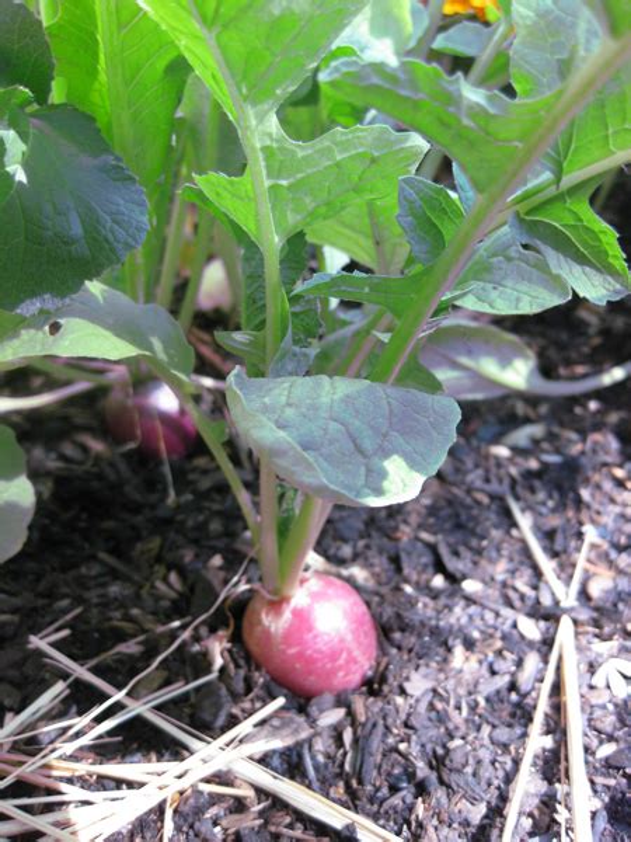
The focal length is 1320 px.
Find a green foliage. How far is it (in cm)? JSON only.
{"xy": [345, 434], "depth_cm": 24.5}
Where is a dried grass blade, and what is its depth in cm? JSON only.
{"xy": [247, 766], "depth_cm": 30.9}
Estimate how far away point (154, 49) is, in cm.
31.1
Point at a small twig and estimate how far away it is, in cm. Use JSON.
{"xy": [530, 743], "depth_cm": 31.4}
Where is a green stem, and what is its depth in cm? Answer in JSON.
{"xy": [272, 293], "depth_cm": 28.3}
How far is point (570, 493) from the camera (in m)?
0.40
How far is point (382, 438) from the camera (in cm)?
24.8
